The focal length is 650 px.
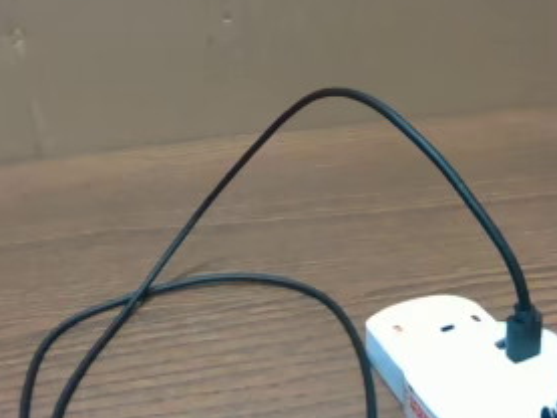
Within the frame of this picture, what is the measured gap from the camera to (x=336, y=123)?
2.101 ft

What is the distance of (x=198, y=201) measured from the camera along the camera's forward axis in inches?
20.77

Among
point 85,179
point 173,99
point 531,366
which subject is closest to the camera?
point 531,366

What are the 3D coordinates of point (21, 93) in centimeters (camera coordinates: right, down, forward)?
(-24.5, -11.0, 60.2)

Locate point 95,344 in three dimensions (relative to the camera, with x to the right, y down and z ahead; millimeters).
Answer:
(-108, 80, 385)

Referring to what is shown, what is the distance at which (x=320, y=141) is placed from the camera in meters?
0.612

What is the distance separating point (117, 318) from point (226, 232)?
0.116 metres

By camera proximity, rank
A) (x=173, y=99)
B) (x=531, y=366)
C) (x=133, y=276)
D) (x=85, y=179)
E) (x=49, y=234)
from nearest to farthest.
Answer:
1. (x=531, y=366)
2. (x=133, y=276)
3. (x=49, y=234)
4. (x=85, y=179)
5. (x=173, y=99)

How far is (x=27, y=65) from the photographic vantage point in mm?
590

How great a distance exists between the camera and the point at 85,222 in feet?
1.677

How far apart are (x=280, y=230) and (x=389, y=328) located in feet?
0.516

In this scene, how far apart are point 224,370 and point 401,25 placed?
0.386 meters

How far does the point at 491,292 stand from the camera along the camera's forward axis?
40.6 centimetres

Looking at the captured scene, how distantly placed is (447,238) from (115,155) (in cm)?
32.4

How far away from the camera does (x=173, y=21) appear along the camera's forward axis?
0.584 meters

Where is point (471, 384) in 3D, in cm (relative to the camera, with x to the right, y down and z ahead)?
(7.6, 6.9, 26.8)

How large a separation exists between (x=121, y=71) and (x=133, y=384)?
340 mm

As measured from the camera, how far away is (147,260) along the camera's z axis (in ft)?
1.507

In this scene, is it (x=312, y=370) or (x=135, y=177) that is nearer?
(x=312, y=370)

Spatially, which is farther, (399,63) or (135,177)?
(399,63)

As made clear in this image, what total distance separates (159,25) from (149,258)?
239 mm

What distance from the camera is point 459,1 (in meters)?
0.602
